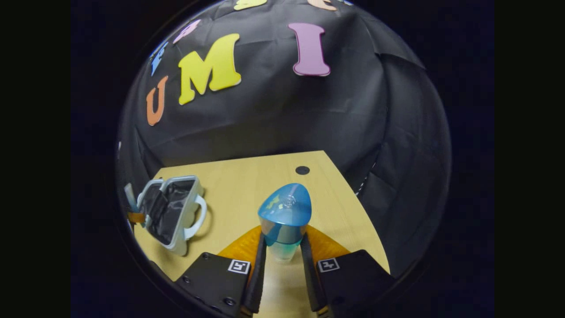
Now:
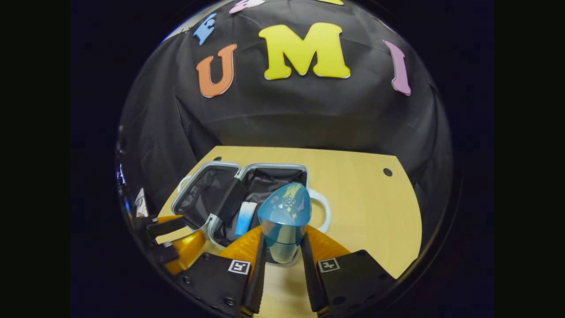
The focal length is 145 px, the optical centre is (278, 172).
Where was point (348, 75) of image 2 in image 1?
[239, 80]
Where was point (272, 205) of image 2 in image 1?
on the gripper
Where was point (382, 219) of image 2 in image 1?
hidden
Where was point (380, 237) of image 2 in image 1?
hidden
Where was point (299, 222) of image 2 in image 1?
on the gripper
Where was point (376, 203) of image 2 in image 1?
hidden
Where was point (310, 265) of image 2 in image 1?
on the gripper
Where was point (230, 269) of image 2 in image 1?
on the gripper
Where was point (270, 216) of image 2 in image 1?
on the gripper
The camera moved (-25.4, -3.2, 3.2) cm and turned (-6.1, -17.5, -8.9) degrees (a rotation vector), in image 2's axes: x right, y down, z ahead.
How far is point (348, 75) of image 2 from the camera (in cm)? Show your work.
Same point in image 1: (239, 80)
Lens distortion: too large to triangulate
Depth by eye ~ 42.7 cm
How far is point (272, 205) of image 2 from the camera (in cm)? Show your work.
Same point in image 1: it moves with the camera, so can't triangulate
Depth by eye ~ 9.8 cm
